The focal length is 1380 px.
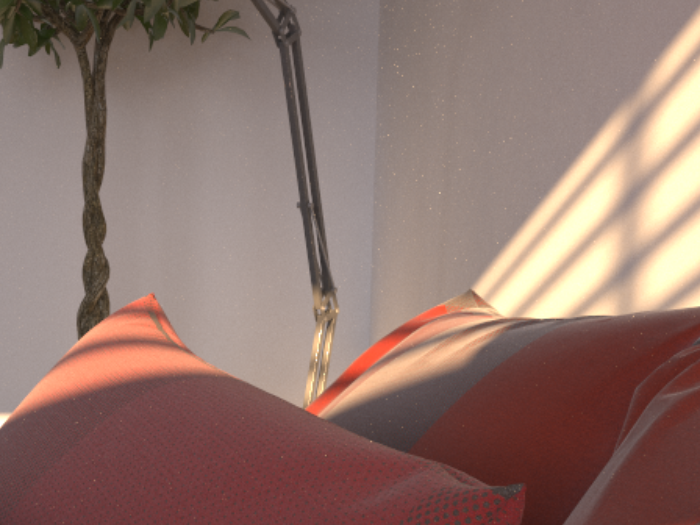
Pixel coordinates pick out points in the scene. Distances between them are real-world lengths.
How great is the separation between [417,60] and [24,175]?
0.85 m

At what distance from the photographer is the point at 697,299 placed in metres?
1.23

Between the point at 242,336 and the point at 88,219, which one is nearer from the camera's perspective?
the point at 88,219

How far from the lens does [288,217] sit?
2.86 metres

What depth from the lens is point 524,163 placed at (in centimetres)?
178

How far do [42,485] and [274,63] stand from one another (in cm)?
202

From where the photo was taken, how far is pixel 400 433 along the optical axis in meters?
0.92

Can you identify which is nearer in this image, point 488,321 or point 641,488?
point 641,488

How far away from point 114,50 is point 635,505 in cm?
237

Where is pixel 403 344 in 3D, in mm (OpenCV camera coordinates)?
(47, 72, 1206)

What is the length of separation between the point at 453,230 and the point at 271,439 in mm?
1429

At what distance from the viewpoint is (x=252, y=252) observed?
285 cm

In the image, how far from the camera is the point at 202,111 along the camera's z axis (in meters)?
2.82

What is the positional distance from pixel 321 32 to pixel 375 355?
1.65m

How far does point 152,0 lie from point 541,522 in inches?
64.5

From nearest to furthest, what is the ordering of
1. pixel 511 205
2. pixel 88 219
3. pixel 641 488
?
pixel 641 488 < pixel 511 205 < pixel 88 219

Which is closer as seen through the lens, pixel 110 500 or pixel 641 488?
pixel 641 488

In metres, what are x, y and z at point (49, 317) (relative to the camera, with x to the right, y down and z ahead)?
(-0.61, 0.11, 2.80)

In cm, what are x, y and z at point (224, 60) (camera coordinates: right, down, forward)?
(-25, -40, 282)

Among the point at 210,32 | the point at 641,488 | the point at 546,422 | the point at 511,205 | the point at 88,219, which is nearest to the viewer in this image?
the point at 641,488

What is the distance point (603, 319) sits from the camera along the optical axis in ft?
2.91

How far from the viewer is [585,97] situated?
1.55m

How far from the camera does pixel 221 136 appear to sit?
2.83m
